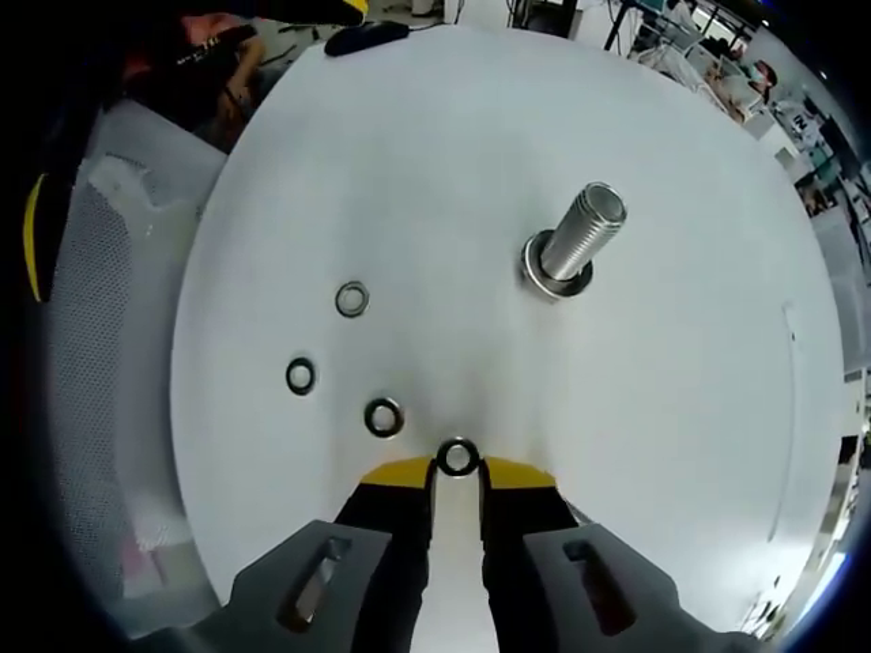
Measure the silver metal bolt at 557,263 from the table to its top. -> ~65 mm
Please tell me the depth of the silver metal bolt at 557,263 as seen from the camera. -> ~115 mm
